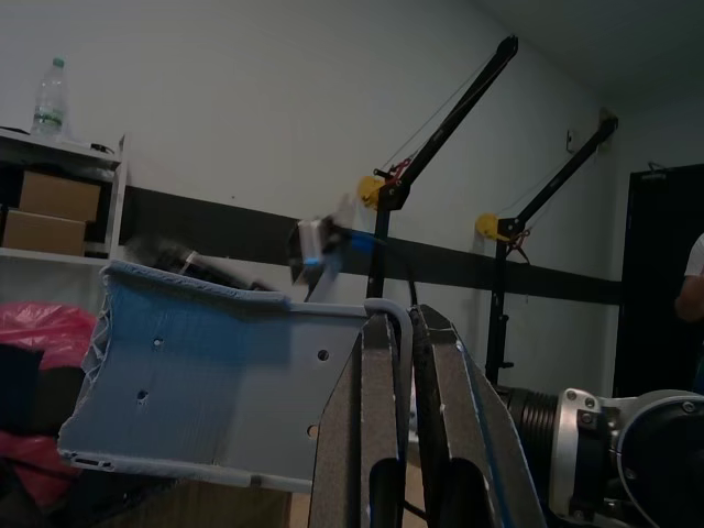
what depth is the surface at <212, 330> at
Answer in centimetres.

It's about 14.3 cm away.

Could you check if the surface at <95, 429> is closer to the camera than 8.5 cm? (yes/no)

No

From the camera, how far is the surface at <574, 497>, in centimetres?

Estimated at 22.4 cm.

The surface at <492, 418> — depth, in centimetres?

I'd estimate 7.1 cm.

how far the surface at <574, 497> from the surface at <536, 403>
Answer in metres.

Roughly 0.048 m.

